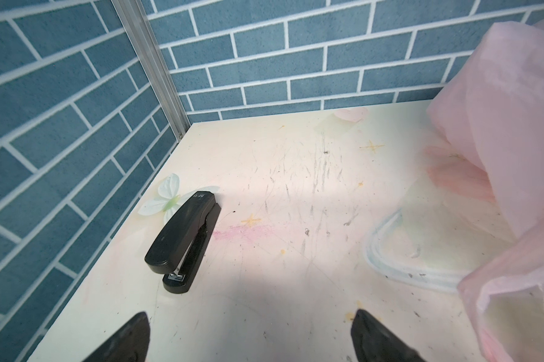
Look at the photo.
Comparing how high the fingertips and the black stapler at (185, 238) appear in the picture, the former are lower.
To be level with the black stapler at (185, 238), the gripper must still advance 100 millimeters.
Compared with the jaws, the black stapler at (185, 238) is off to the left.
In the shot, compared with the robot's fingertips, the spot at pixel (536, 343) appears lower.
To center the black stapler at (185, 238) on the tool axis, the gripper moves 59 millimeters to the left and 31 millimeters down.
